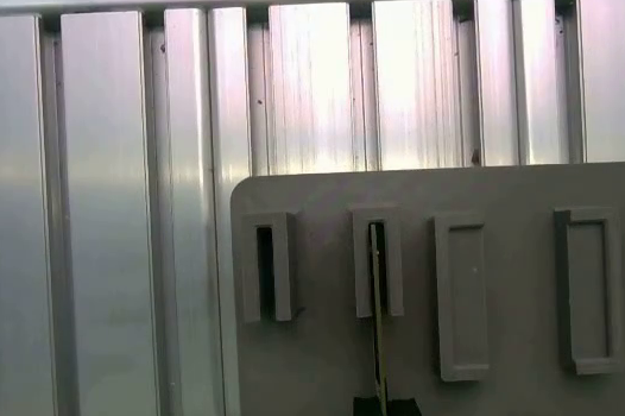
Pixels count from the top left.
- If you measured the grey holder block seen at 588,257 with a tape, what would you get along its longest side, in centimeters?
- 5.8 cm.
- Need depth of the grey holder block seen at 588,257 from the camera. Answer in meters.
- 0.166 m.
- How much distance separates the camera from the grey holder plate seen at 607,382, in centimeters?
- 17.5 cm.
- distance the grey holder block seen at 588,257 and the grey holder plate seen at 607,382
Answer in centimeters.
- 4.9 cm.
